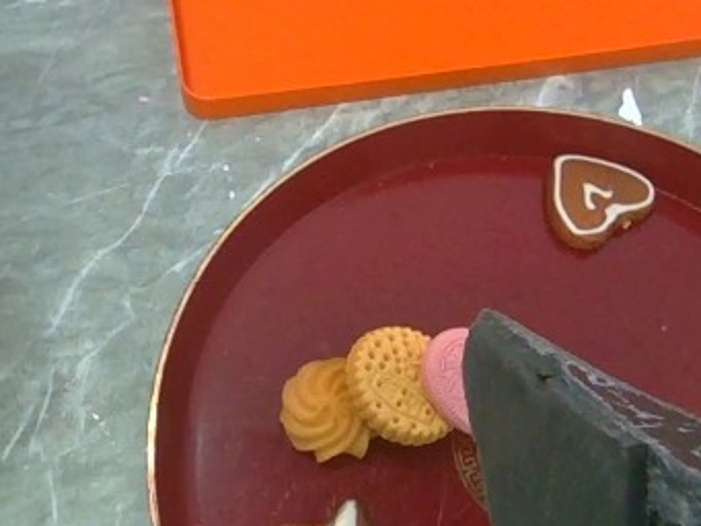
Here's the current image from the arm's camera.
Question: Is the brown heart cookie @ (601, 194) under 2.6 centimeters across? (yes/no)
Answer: no

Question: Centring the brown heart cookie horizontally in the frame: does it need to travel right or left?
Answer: left

